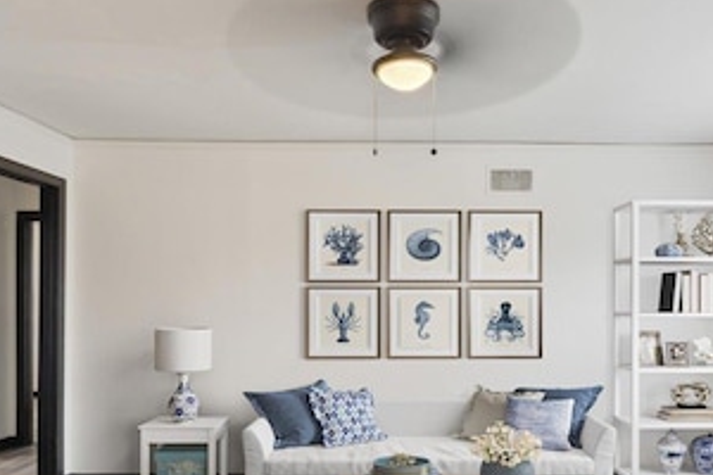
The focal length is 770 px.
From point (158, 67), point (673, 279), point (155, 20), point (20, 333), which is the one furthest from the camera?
point (20, 333)

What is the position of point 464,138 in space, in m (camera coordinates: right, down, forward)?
(0.82, -0.72, 5.79)

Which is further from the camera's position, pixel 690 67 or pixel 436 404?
pixel 436 404

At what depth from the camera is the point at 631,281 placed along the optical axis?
5.51m

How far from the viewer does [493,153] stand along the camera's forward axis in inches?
234

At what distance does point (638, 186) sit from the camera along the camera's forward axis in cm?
587

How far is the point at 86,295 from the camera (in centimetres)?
594

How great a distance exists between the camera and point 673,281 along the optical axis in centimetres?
539

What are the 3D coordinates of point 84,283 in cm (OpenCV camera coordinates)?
(-205, 37, 595)

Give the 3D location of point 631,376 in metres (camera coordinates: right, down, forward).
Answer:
(2.06, 1.04, 5.53)

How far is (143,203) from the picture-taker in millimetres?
6003

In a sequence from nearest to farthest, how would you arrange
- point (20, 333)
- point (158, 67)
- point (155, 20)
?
point (155, 20), point (158, 67), point (20, 333)

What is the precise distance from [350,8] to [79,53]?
1.51 m

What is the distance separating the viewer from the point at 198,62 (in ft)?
13.6

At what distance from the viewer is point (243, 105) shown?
16.3ft

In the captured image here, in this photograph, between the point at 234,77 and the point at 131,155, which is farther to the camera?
the point at 131,155

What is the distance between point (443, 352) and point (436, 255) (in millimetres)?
749

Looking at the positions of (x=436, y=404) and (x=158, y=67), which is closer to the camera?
(x=158, y=67)

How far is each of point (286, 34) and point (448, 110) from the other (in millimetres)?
1590

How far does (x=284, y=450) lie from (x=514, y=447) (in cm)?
183

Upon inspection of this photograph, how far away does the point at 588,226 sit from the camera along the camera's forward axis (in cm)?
585

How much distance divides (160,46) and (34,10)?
592mm

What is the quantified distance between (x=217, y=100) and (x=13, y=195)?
12.7 ft
